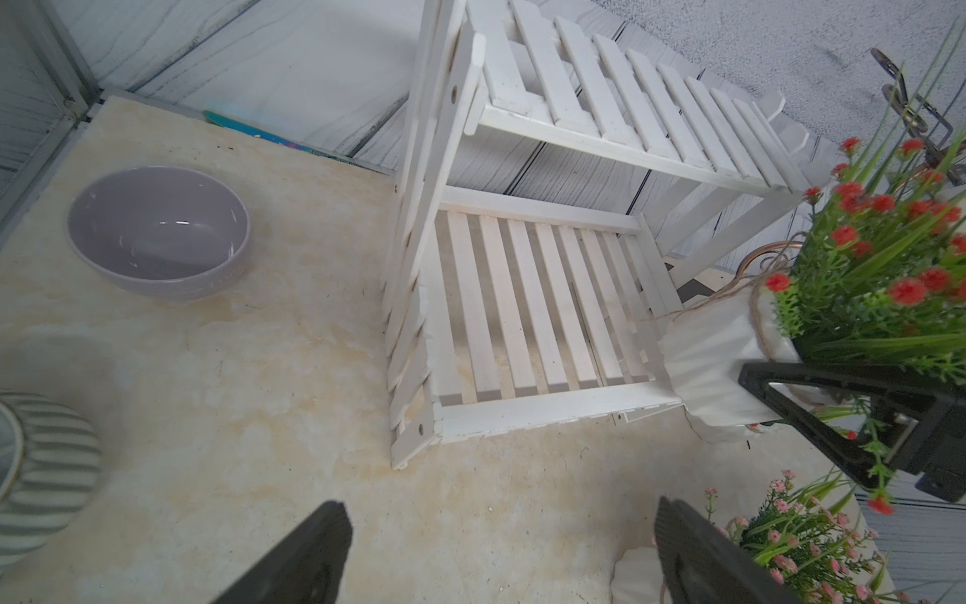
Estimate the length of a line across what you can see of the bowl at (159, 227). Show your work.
Real size ≈ 11.4 cm
Opposite edges: (149, 295), (167, 166)
Size in pixels = √((167 - 149)² + (295 - 166)²) = 130 px
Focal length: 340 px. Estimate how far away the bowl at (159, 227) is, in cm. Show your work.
Distance from the camera = focal length · real size / size in pixels = 340 · 11.4 / 130 = 29.8 cm
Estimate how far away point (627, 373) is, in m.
0.32
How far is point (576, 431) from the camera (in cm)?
41.6
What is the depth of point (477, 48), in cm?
13.3
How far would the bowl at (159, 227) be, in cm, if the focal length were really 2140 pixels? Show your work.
Distance from the camera = focal length · real size / size in pixels = 2140 · 11.4 / 130 = 187.7 cm
